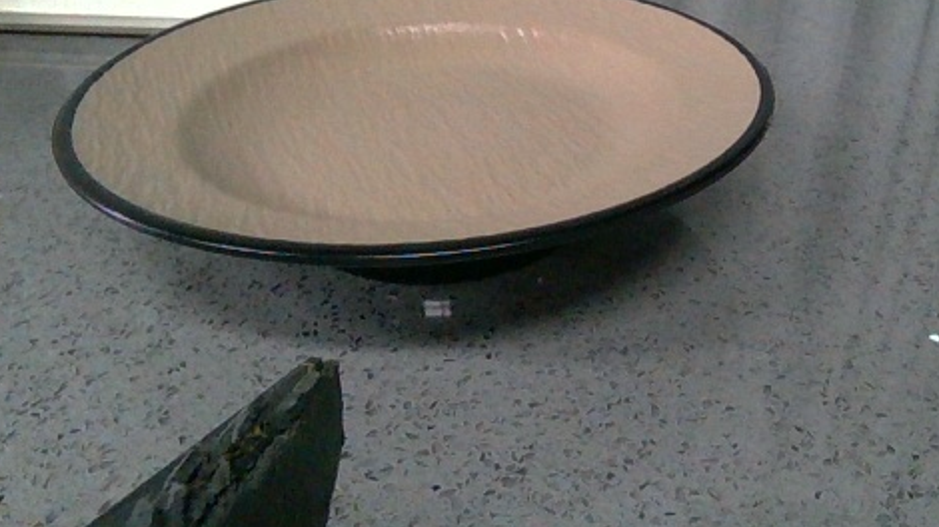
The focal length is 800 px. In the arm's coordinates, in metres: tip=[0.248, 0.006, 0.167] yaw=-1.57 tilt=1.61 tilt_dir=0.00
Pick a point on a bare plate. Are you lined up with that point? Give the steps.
Bare plate: pixel (412, 120)
Spot straight below the gripper: below the image
Offset right in the image: about -0.073 m
Offset up in the image: about 0.201 m
Image right, in the arm's axes = (cos(yaw), sin(yaw)) = (cos(-1.57), sin(-1.57)) = (0.001, -1.000)
Image up, in the arm's axes = (-sin(yaw), cos(yaw)) = (1.000, 0.001)
Move = offset right * image right + offset up * image up = -0.073 * (0.001, -1.000) + 0.201 * (1.000, 0.001) = (0.201, 0.073) m
Goal = tip + move = (0.248, 0.006) + (0.201, 0.073) = (0.449, 0.079) m
Length of the move = sqrt(0.201^2 + 0.073^2) = 0.214 m
Lined up (within 0.02 m)? 0.214 >= 0.02, so no
